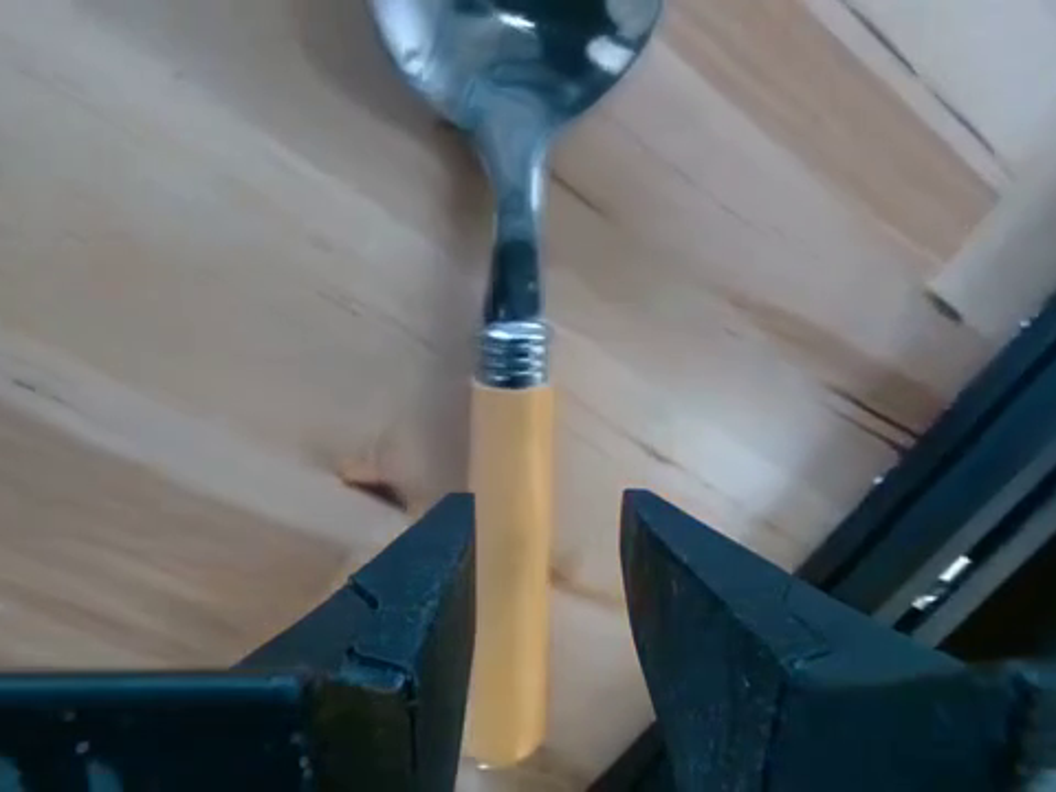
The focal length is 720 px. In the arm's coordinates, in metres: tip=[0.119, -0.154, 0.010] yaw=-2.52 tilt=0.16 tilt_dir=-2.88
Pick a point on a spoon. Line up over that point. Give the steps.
Spoon: at (513, 443)
Going straight down, the gripper lands at: (529, 465)
Offset right in the picture ≈ -0.003 m
Offset up in the picture ≈ 0.005 m
Picture right, in the arm's axes = (cos(yaw), sin(yaw)) = (cos(-2.52), sin(-2.52)) = (-0.813, -0.582)
Picture up, in the arm's axes = (-sin(yaw), cos(yaw)) = (0.582, -0.813)
Move = offset right × picture right + offset up × picture up = -0.003 × (-0.813, -0.582) + 0.005 × (0.582, -0.813) = (0.005, -0.002) m
New position = tip + move = (0.119, -0.154) + (0.005, -0.002) = (0.124, -0.156) m
Length of the move = √(0.005² + (-0.002)²) = 0.005 m
Lined up already (within 0.02 m)? 0.005 < 0.02, so yes
